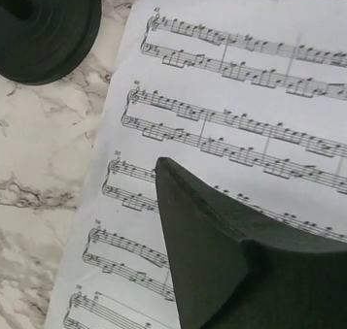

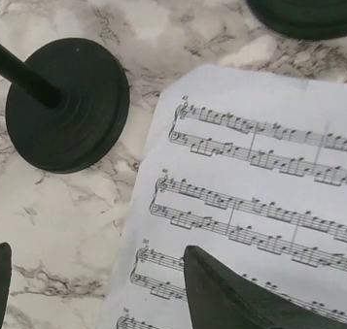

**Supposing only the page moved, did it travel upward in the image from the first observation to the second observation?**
No

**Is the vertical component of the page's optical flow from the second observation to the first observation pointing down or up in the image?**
Up

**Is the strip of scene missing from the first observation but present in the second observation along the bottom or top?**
Top

